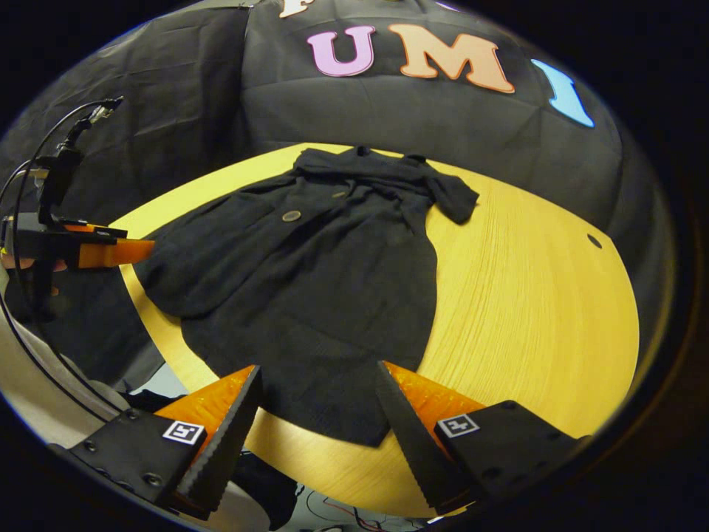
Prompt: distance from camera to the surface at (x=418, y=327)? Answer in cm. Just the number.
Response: 19.3

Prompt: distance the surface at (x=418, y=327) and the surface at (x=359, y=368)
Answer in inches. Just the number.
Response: 2.5

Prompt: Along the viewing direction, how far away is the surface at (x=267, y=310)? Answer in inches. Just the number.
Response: 7.7

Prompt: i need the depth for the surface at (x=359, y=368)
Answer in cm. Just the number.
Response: 16.1

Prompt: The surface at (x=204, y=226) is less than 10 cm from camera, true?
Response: No.

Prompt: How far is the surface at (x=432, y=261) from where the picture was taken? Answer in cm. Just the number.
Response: 25.2

